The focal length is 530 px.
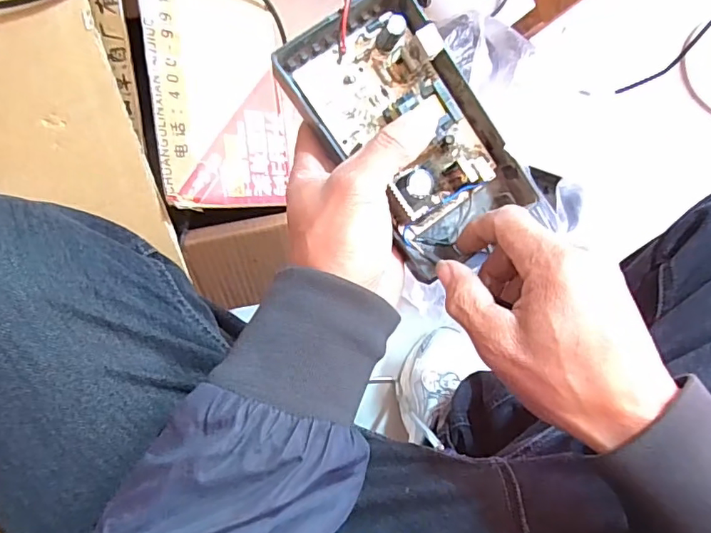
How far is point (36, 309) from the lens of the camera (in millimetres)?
259

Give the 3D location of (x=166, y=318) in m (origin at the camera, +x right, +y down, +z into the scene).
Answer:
(-0.107, 0.030, 0.303)

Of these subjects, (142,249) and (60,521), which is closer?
(60,521)

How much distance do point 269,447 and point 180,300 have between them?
12.1 cm

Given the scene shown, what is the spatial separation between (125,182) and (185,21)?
0.141 metres

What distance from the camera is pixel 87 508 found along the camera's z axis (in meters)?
0.267

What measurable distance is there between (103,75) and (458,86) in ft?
0.943

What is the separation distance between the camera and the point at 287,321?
0.270 meters

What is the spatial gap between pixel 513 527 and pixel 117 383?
0.248 m

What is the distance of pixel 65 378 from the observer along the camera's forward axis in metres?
0.262

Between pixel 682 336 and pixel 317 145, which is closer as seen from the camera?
pixel 317 145

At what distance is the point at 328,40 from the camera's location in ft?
1.092

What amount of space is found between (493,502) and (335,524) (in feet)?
0.392

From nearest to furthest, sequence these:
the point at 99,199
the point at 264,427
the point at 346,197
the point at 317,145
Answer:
the point at 264,427 < the point at 346,197 < the point at 317,145 < the point at 99,199

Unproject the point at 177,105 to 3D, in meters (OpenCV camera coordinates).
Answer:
(-0.143, -0.129, 0.432)

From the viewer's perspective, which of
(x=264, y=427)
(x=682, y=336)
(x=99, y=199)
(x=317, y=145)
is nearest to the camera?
(x=264, y=427)

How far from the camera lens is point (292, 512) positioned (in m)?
0.252

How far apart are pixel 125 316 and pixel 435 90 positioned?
215mm

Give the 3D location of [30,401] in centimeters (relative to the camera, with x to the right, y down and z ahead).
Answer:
(-15.6, 6.5, 25.7)

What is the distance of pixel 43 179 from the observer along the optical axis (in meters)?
0.449

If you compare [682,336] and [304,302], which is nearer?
[304,302]

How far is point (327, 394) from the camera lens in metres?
0.269

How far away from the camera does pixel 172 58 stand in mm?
430
